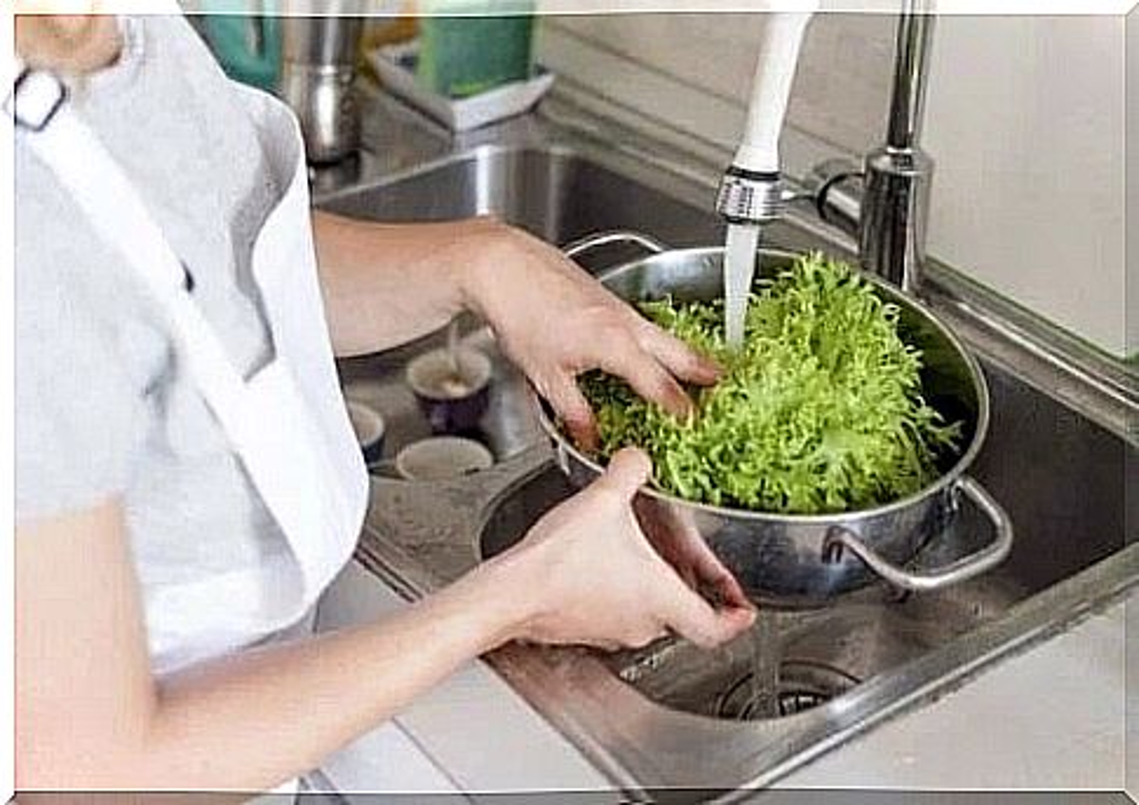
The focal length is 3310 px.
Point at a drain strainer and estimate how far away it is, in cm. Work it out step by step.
Pixel: (790, 691)
Edges: (717, 705), (853, 677)
Span in pixels = sqrt((853 - 717)^2 + (705 - 677)^2) = 139 px
Actual span: about 8.5 cm
Distance = focal length * actual span / span in pixels = 3310 * 8.5 / 139 = 202.4 cm
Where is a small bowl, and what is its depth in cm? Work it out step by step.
Pixel: (442, 458)
Edges: (395, 463), (492, 454)
Span in pixels = sqrt((492 - 395)^2 + (463 - 454)^2) = 97 px
Actual span: about 6.7 cm
Distance = focal length * actual span / span in pixels = 3310 * 6.7 / 97 = 228.6 cm
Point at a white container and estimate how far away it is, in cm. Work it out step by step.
Pixel: (454, 109)
Edges: (376, 73), (531, 106)
Span in pixels = sqrt((531 - 376)^2 + (106 - 73)^2) = 158 px
Actual span: about 11.8 cm
Distance = focal length * actual span / span in pixels = 3310 * 11.8 / 158 = 247.2 cm
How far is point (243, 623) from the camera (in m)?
1.881
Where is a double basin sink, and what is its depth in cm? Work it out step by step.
Pixel: (816, 648)
Edges: (351, 360), (1034, 641)
Span in pixels = sqrt((1034 - 351)^2 + (641 - 360)^2) = 739 px
Actual span: about 46.2 cm
Distance = focal length * actual span / span in pixels = 3310 * 46.2 / 739 = 206.9 cm
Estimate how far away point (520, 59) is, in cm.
247.0
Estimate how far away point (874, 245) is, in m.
2.165
